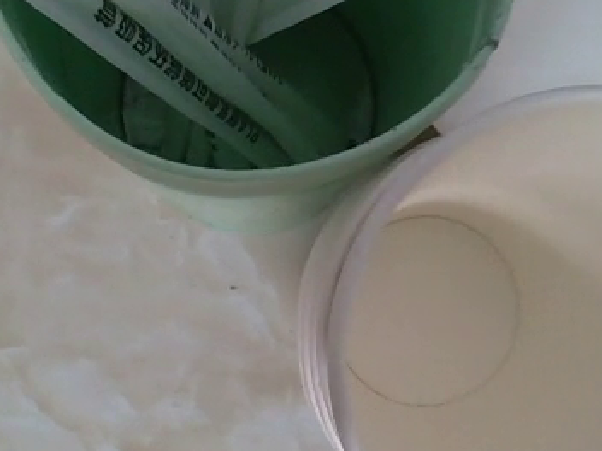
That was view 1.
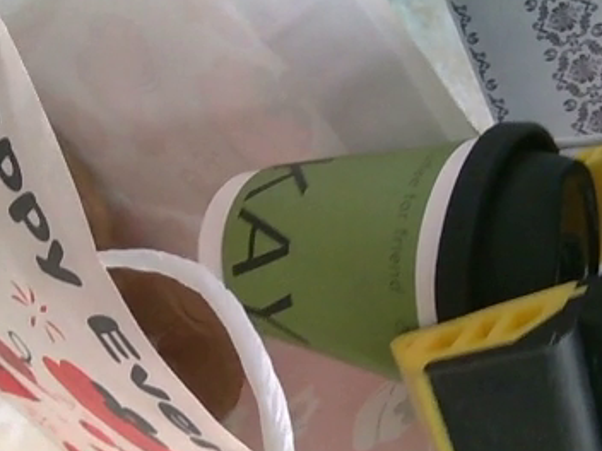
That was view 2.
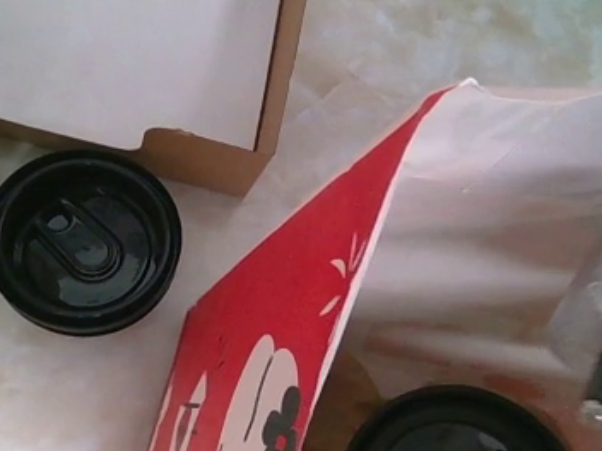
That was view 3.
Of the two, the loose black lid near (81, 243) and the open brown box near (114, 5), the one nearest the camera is the loose black lid.
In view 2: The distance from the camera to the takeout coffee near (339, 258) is 19.8 centimetres.
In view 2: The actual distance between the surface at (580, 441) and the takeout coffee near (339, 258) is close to 8.7 centimetres.
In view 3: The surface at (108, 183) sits 33.2 centimetres from the camera.
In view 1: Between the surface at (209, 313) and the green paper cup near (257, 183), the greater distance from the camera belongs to the surface at (209, 313).
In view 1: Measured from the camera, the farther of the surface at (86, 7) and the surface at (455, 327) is the surface at (455, 327).
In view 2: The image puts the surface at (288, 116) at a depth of 27.2 centimetres.
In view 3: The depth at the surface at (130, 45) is 37.6 centimetres.
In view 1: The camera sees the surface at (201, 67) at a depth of 18.4 centimetres.
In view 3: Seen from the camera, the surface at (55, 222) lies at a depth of 32.4 centimetres.
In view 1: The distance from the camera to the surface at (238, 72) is 19.6 centimetres.
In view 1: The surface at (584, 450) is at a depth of 16.9 centimetres.
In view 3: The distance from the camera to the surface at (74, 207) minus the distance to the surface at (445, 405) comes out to 8.5 centimetres.
